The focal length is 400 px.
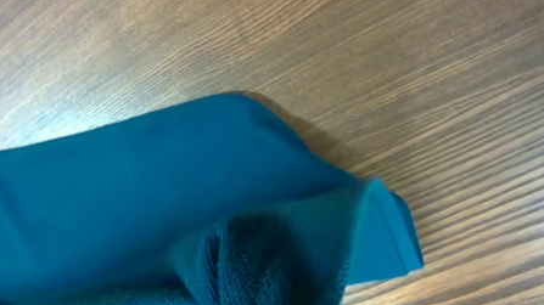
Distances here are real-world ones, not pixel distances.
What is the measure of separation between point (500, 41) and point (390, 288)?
0.203m

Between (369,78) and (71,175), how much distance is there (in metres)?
0.295

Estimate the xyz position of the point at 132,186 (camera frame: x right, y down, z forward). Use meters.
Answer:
(-0.132, 0.032, 0.369)

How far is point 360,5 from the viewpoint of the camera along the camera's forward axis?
29.9cm

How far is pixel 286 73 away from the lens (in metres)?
0.320

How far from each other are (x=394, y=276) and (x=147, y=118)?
0.822ft

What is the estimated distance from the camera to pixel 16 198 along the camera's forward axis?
1.332 feet

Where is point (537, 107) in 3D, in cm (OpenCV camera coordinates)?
(18.5, -3.1, 27.7)

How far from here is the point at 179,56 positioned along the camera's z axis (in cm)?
34.2

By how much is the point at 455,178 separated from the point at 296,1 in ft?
0.594

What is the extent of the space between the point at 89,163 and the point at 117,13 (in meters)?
0.141

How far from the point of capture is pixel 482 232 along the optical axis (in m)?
0.297

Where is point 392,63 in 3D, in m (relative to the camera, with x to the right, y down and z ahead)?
(0.090, -0.066, 0.298)

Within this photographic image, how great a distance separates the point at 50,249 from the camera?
404 mm

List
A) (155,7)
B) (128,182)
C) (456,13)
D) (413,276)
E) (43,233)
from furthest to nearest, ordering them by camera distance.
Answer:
(43,233)
(128,182)
(155,7)
(413,276)
(456,13)

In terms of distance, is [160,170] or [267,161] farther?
[160,170]

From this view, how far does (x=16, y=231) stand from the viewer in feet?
1.355

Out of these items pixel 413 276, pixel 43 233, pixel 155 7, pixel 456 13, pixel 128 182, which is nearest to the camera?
pixel 456 13

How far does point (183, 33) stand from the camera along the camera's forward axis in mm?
338

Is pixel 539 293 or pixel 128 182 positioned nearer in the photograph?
pixel 539 293

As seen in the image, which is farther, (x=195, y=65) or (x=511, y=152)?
(x=195, y=65)

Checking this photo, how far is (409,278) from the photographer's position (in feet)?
1.034

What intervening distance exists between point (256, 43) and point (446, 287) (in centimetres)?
24.8
